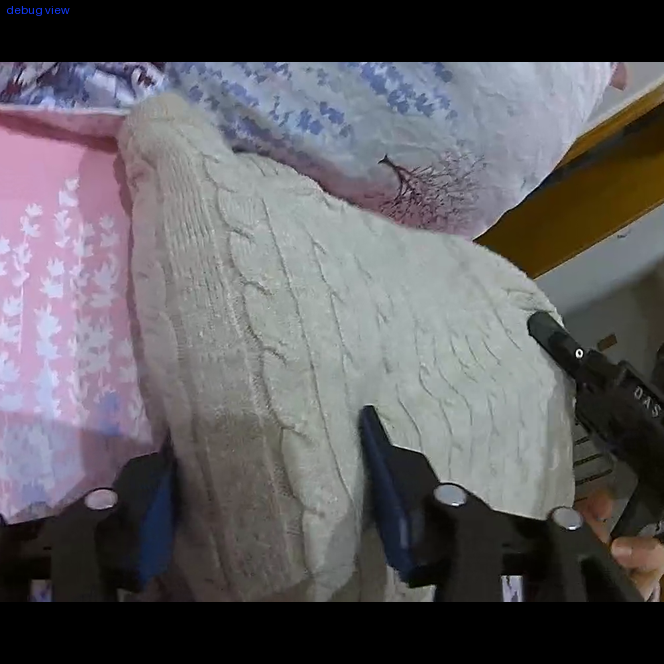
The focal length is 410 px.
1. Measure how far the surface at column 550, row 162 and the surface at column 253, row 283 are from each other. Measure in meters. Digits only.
0.351
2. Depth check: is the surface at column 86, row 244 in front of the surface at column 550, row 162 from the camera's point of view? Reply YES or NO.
YES
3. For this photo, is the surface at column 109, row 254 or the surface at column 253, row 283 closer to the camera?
surface at column 253, row 283
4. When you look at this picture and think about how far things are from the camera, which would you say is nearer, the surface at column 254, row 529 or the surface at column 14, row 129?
surface at column 254, row 529
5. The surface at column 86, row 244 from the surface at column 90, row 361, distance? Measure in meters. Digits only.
0.046
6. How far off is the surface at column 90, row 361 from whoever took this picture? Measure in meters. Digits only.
0.112
